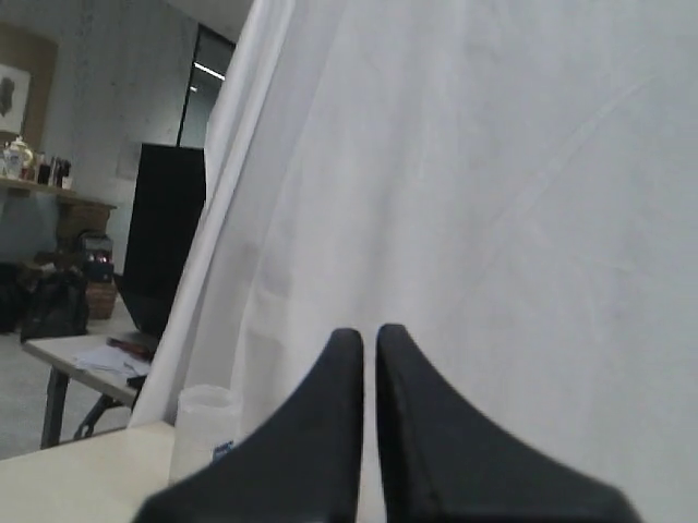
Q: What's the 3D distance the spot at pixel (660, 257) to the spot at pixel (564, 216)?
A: 122 millimeters
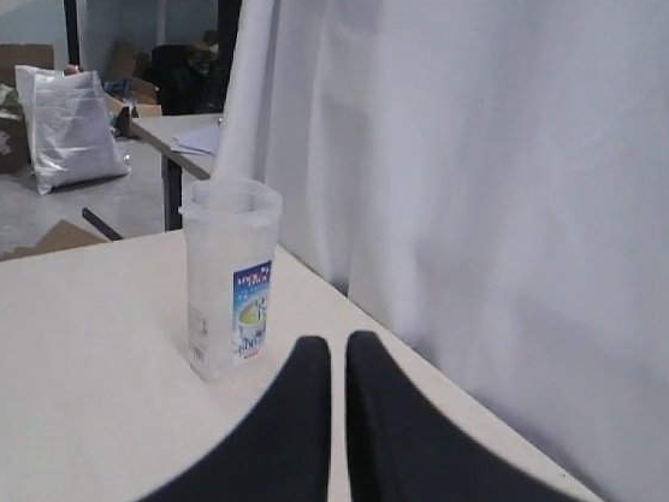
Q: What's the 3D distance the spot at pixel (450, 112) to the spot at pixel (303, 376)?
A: 479 millimeters
